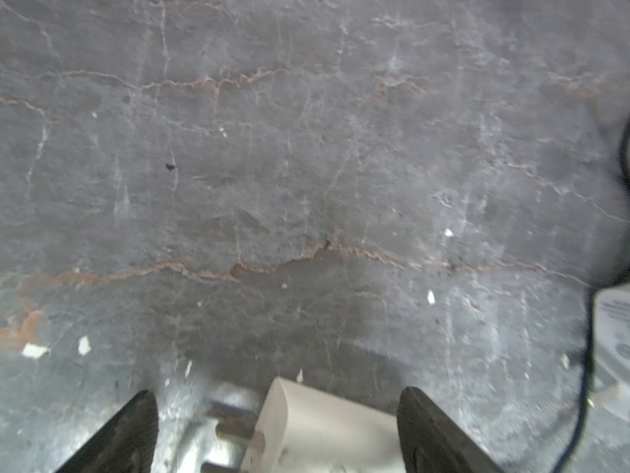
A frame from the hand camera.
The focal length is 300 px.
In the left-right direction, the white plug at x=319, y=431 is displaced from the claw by 12 millimeters right.
